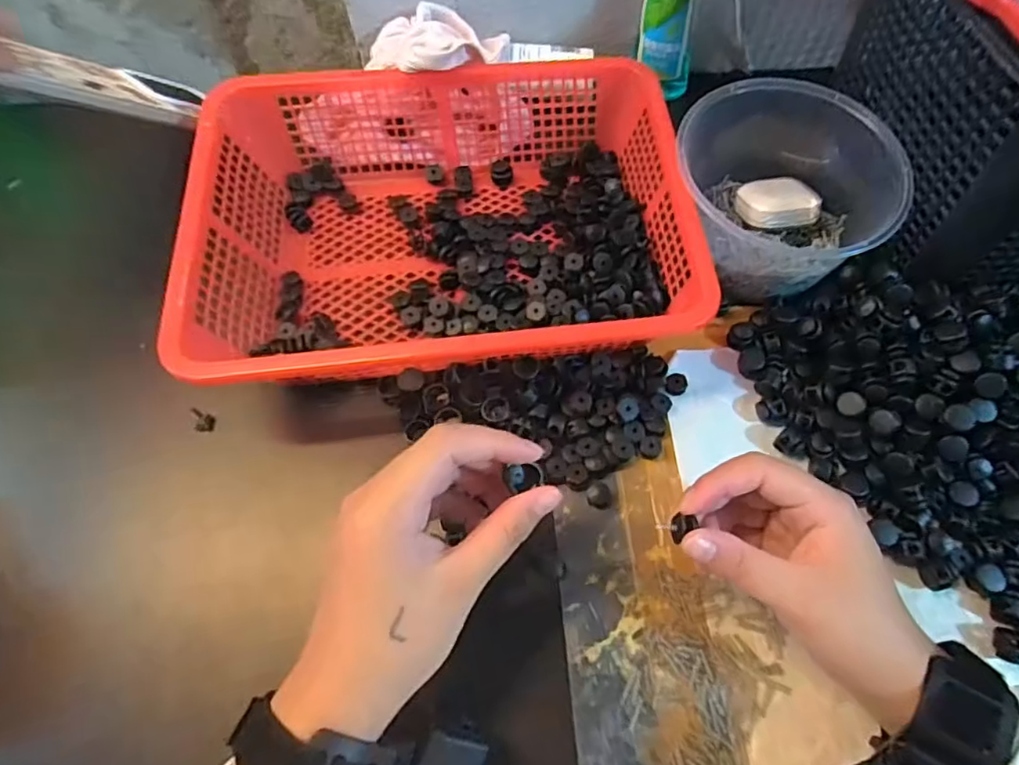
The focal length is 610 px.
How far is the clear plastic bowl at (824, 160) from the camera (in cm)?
41.5
